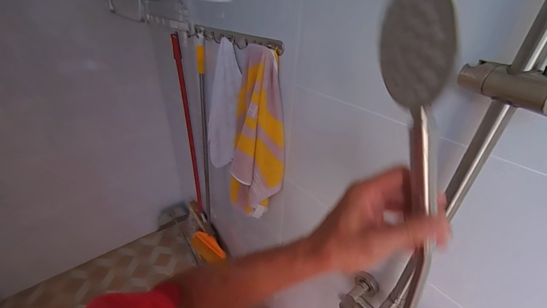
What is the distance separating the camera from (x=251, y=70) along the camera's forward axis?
2.117 feet

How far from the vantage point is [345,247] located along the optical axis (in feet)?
0.778

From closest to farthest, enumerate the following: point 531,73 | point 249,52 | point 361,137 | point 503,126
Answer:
point 531,73
point 503,126
point 361,137
point 249,52

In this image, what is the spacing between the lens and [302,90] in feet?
2.033

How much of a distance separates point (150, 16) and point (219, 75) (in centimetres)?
80.6

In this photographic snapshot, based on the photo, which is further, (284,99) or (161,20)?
(161,20)

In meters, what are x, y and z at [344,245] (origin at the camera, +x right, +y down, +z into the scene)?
(0.069, 0.088, 0.239)

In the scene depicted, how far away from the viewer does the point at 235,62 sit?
2.525 ft

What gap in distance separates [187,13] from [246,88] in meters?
0.496

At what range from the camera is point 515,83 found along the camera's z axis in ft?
0.870

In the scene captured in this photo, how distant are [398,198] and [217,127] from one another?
683mm

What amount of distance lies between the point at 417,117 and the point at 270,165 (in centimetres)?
57.2

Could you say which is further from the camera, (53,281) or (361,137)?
(53,281)

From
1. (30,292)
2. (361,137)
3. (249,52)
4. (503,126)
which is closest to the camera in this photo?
(503,126)

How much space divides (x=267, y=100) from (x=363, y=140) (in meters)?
0.267

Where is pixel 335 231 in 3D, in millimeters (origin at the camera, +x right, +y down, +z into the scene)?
(62, 77, 245)

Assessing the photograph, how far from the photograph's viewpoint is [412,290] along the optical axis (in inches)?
11.09

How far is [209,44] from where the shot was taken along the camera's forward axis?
35.53 inches

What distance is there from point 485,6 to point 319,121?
366mm

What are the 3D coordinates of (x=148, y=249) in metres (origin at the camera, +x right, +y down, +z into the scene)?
(-0.928, 0.710, 1.820)

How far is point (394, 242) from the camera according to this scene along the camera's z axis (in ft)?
0.743

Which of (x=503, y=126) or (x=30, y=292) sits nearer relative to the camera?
(x=503, y=126)

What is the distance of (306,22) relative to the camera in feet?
1.778
